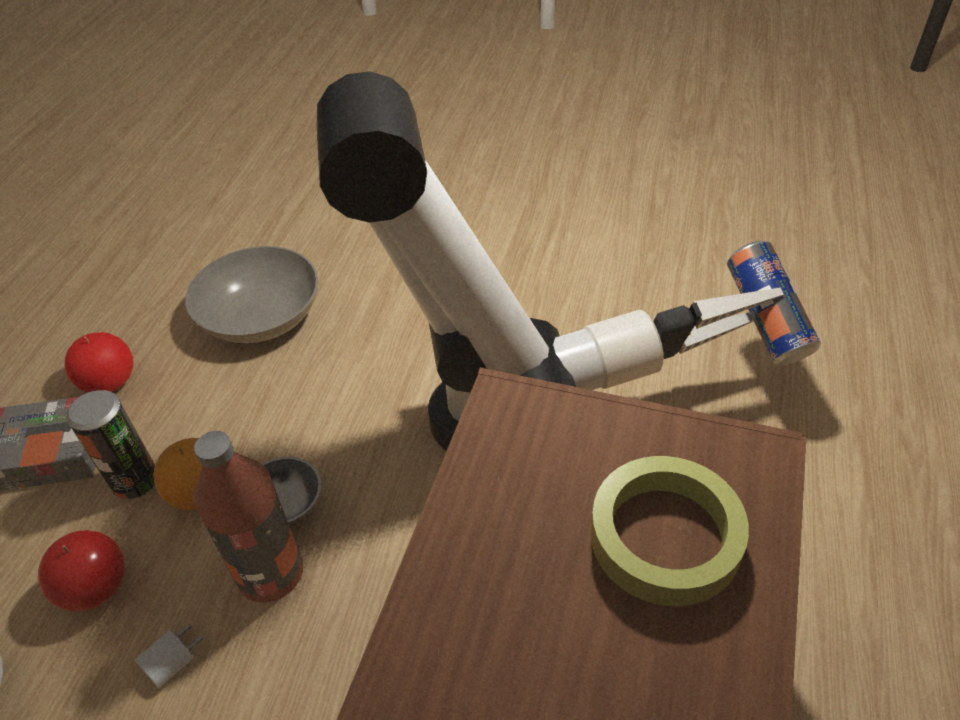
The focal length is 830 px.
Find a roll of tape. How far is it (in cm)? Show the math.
Location: (686, 485)
Edges: (593, 506), (742, 555)
Size in pixels = √((742 - 593)² + (555 - 506)²) = 157 px
Actual size ≈ 10.0 cm
Depth = focal length × actual size / size in pixels = 830 × 10.0 / 157 = 52.9 cm
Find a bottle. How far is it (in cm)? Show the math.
Location: (246, 520)
Edges: (209, 532), (278, 498)
Size in pixels = √((278 - 209)² + (532 - 498)²) = 77 px
Actual size ≈ 6.6 cm
Depth = focal length × actual size / size in pixels = 830 × 6.6 / 77 = 71.1 cm
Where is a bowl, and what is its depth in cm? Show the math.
Location: (252, 294)
Edges: (186, 294), (315, 294)
Size in pixels = 315 - 186 = 129 px
Actual size ≈ 16.8 cm
Depth = focal length × actual size / size in pixels = 830 × 16.8 / 129 = 108.1 cm
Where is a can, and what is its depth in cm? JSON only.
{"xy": [112, 443], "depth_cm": 86.0}
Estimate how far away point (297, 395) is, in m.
1.028
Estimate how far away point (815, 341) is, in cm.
87.8
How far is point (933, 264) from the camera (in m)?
1.148
